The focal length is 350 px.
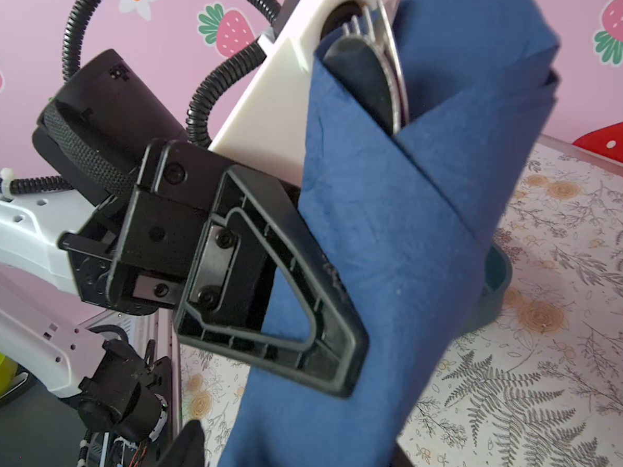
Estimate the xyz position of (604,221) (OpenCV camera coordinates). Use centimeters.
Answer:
(37.9, -1.3, 49.3)

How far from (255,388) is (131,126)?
0.144 m

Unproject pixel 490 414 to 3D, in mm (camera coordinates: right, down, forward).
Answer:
(181, 174, 372)

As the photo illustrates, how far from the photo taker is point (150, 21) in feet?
1.710

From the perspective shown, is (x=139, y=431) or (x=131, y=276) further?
(x=139, y=431)

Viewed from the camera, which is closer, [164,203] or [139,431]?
[164,203]

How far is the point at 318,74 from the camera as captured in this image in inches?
3.91

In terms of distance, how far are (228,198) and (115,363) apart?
0.401 meters

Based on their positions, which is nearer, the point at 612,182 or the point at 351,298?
the point at 351,298

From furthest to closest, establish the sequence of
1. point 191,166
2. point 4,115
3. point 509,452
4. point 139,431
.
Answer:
point 4,115 → point 139,431 → point 509,452 → point 191,166

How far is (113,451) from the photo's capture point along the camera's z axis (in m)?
0.450

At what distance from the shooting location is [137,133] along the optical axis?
0.589 ft

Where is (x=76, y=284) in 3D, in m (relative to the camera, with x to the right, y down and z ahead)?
(-0.169, 0.034, 0.237)

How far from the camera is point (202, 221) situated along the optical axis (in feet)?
0.429

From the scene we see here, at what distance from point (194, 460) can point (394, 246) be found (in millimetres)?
67

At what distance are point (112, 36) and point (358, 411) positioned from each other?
2.052ft

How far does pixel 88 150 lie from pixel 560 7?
2.209 ft

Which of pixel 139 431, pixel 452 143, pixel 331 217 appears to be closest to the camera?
pixel 452 143

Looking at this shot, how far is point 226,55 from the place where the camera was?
1.902 feet

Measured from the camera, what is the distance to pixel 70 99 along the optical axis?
163 millimetres

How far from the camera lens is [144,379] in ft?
1.672

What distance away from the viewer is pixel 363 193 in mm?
80

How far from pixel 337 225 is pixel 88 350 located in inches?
16.77
